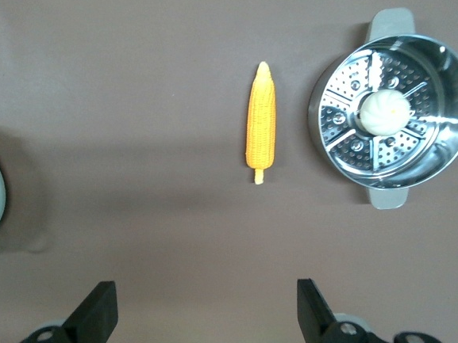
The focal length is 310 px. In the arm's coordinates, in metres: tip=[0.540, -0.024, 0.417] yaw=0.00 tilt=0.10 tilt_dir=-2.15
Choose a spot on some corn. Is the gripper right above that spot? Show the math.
Corn: pixel (260, 143)
Spot straight below the gripper: (232, 160)
Offset right in the image ~ 0.049 m
Offset up in the image ~ 0.035 m
Image right, in the arm's axes = (cos(yaw), sin(yaw)) = (cos(0.00), sin(0.00)) = (1.000, 0.000)
Image up, in the arm's axes = (-sin(yaw), cos(yaw)) = (0.000, 1.000)
Move = offset right * image right + offset up * image up = 0.049 * (1.000, 0.000) + 0.035 * (0.000, 1.000) = (0.049, 0.035) m
Target = tip + move = (0.540, -0.024) + (0.049, 0.035) = (0.589, 0.011) m
Length of the move = sqrt(0.049**2 + 0.035**2) = 0.060 m
Lined up (within 0.02 m)? 0.060 >= 0.02, so no
